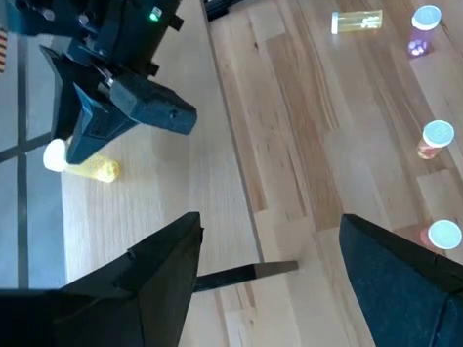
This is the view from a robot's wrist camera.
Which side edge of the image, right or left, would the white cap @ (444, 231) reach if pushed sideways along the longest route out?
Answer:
Left.
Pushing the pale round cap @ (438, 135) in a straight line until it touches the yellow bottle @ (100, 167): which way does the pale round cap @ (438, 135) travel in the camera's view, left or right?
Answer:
Left.
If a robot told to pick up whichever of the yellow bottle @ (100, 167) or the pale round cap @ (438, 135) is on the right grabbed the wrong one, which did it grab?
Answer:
The yellow bottle.
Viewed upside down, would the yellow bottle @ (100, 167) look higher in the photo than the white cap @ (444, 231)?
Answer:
No.
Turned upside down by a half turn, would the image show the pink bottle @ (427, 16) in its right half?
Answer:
No.
